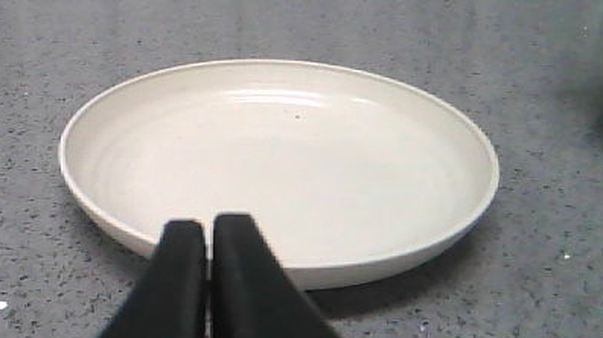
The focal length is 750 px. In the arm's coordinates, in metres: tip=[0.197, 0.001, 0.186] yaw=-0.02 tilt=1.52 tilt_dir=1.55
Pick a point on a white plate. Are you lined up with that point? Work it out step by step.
White plate: at (279, 163)
Going straight down, the gripper lands: below the picture
Gap right in the picture ≈ 0.041 m
Gap up in the picture ≈ 0.223 m
Picture right, in the arm's axes = (cos(yaw), sin(yaw)) = (cos(-0.02), sin(-0.02)) = (1.000, -0.020)
Picture up, in the arm's axes = (-sin(yaw), cos(yaw)) = (0.020, 1.000)
Move = gap right × picture right + gap up × picture up = 0.041 × (1.000, -0.020) + 0.223 × (0.020, 1.000) = (0.045, 0.222) m
Goal = tip + move = (0.197, 0.001) + (0.045, 0.222) = (0.242, 0.223) m
Distance to move = √(0.045² + 0.222²) = 0.227 m
Lined up (within 0.02 m)? 0.227 ≥ 0.02, so no
